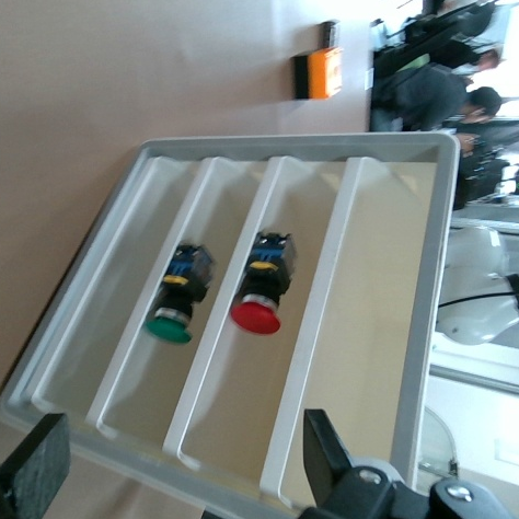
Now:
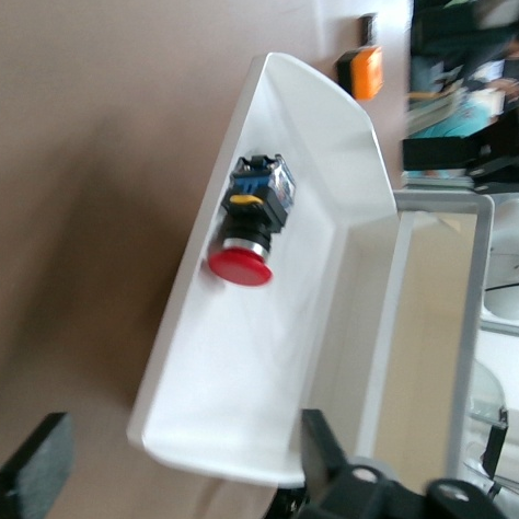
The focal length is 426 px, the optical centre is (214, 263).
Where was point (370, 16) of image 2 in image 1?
[333, 22]
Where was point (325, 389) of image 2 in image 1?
[237, 377]
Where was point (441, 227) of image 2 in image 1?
[395, 183]
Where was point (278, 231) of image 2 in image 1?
moved
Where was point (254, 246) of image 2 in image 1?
moved
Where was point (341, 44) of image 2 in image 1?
[300, 41]
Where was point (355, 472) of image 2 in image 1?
on the gripper
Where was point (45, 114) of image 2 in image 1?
out of view
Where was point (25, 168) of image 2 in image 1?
out of view
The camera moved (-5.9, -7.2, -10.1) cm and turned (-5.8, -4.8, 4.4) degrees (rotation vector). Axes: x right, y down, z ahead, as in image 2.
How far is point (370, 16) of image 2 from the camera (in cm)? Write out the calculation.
In image 1: (333, 22)
Lens distortion: small
Corrected for the turn = (333, 22) rotated by (5.8, 4.8, -4.4) degrees = (360, -57)
Disparity in y = -57 − 16 = -73 px
Pixels from centre = -57 − 263 = -320 px
Depth = (focal length × move down − pixels from centre × move ahead) / disparity = (426 × (-7.2) − (-320) × (-10.1)) / (-73) = (-3067.2 − 3232) / (-73) = -6299.2 / (-73) = 86.3 cm
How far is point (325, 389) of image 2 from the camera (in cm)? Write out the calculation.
In image 1: (237, 377)
Lens distortion: small
Corrected for the turn = (237, 377) rotated by (5.8, 4.8, -4.4) degrees = (279, 329)
Disparity in y = 329 − 389 = -60 px
Pixels from centre = 329 − 263 = 66 px
Depth = (focal length × move down − pixels from centre × move ahead) / disparity = (426 × (-7.2) − 66 × (-10.1)) / (-60) = (-3067.2 − (-666.6)) / (-60) = -2400.6 / (-60) = 40.0 cm
